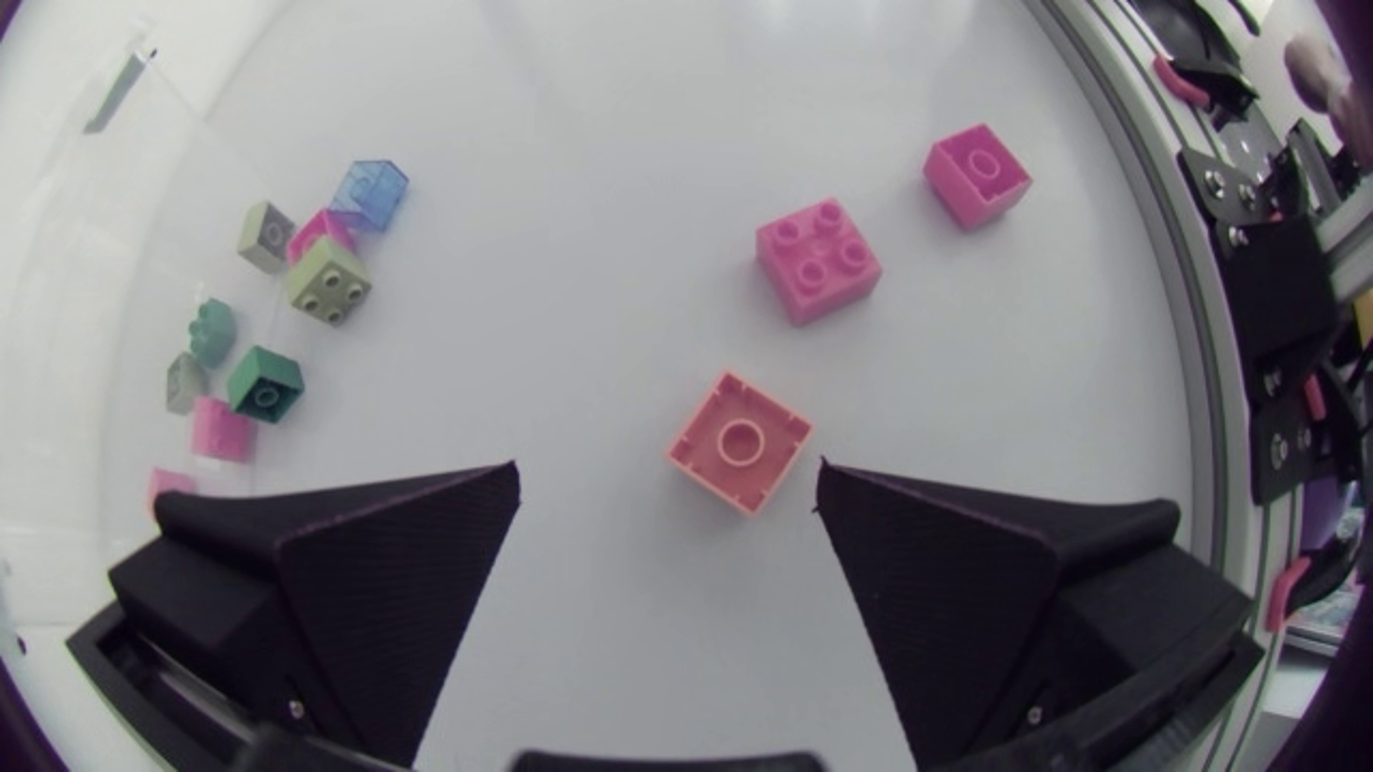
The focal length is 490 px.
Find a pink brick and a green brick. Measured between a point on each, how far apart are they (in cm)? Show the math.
Pink brick: at (736, 447), depth: about 13.5 cm
Green brick: at (327, 279), depth: about 17.5 cm
Offset in the image plane: about 17.9 cm
Depth offset = 17.5 - 13.5 = 4.0 cm
Total distance = sqrt(offset in the image plane^2 + depth offset^2) = sqrt(17.9^2 + 4.0^2) = 18.3 cm
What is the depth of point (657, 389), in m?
0.164
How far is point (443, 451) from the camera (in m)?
0.171
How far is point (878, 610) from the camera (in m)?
0.073
